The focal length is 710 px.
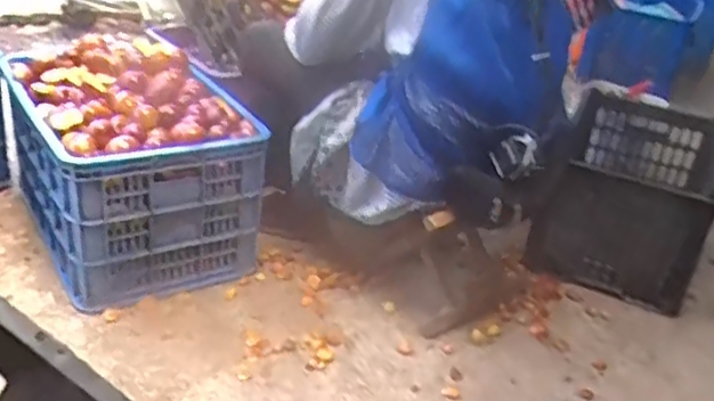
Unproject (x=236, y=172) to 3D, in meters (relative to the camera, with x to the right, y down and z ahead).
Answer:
(-0.223, -0.052, 1.312)

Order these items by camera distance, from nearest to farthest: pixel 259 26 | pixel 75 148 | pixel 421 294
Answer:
pixel 75 148, pixel 259 26, pixel 421 294

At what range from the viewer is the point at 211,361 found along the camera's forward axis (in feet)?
4.000

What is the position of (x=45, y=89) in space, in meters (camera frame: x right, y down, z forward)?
(-0.590, -0.210, 1.350)

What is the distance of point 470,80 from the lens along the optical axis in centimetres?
110.3

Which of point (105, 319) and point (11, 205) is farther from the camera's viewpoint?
point (11, 205)

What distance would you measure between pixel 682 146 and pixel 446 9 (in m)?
1.097

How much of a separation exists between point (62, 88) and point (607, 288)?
122.6 cm

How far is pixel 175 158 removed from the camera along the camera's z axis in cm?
122.9

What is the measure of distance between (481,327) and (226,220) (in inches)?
21.59

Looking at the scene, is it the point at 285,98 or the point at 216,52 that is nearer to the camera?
the point at 285,98

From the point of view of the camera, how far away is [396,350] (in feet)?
4.350

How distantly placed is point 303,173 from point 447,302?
0.399 metres

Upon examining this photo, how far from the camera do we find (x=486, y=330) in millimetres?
1395

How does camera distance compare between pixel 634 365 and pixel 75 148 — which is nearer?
pixel 75 148

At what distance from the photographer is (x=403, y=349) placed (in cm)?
132.7

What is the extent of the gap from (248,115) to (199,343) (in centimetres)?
43.6

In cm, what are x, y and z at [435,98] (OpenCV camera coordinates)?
(12.6, -16.5, 114.2)

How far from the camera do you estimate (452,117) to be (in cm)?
115.7

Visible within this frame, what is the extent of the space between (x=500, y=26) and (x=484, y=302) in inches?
24.79

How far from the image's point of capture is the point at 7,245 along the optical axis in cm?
145.1

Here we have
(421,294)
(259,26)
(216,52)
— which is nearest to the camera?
(259,26)

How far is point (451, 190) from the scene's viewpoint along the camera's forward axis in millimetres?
1239
